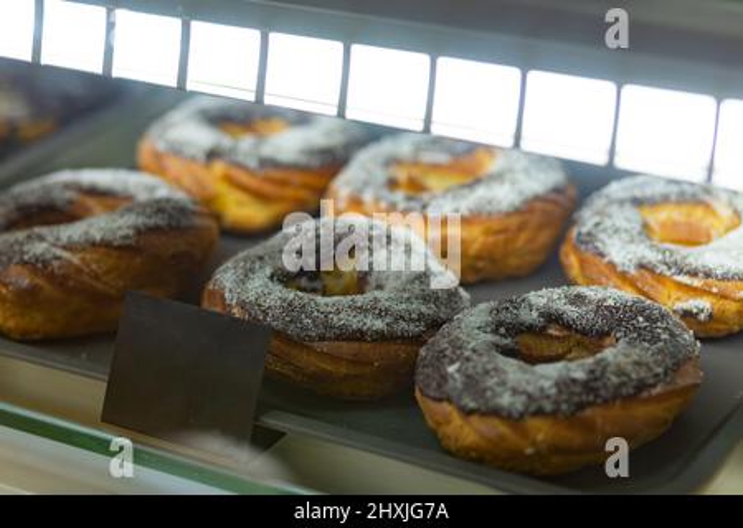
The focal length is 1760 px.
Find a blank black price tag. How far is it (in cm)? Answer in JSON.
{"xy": [185, 373], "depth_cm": 62.0}
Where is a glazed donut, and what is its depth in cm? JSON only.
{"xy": [555, 377], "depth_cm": 59.5}
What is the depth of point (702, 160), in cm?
56.9
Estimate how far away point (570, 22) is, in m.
0.557
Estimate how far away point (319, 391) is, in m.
0.667
